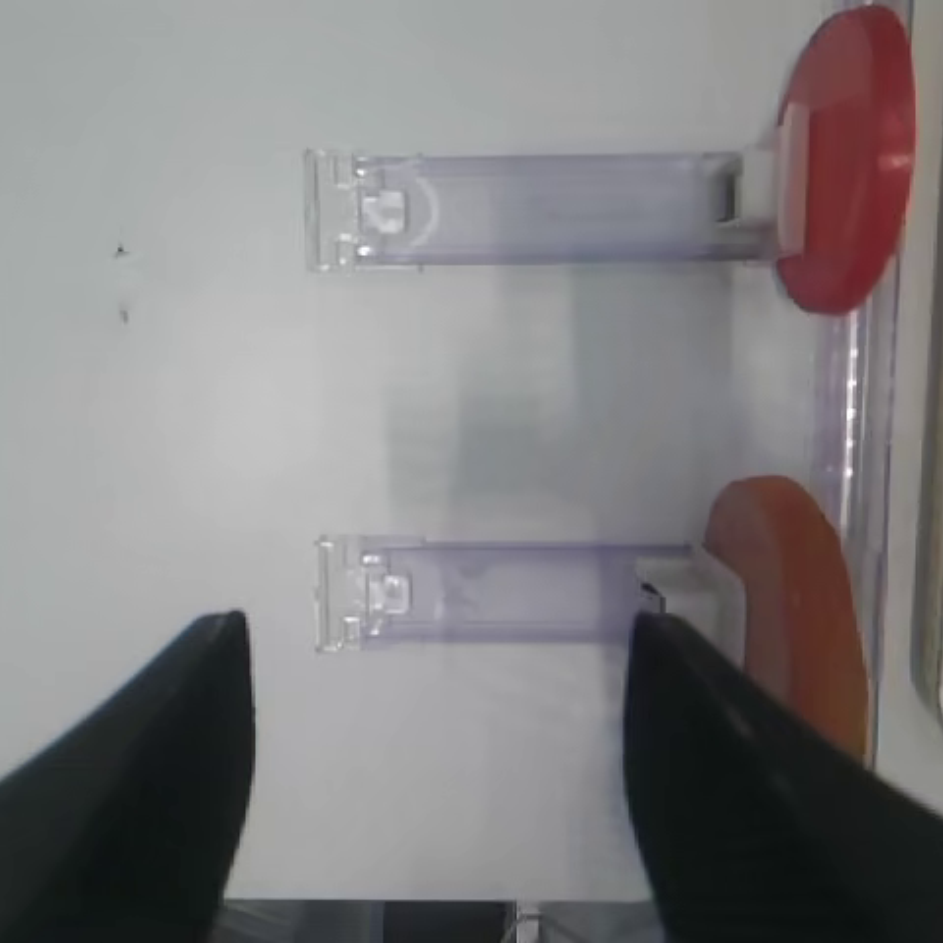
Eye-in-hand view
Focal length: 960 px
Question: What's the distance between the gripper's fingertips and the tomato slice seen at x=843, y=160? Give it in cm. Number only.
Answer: 19.3

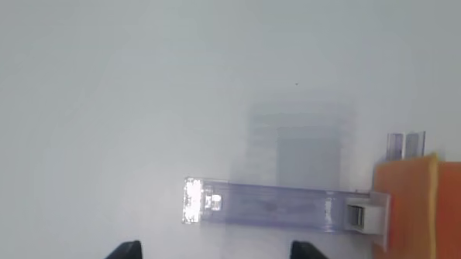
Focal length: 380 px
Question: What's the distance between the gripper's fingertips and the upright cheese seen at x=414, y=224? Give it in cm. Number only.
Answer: 16.8

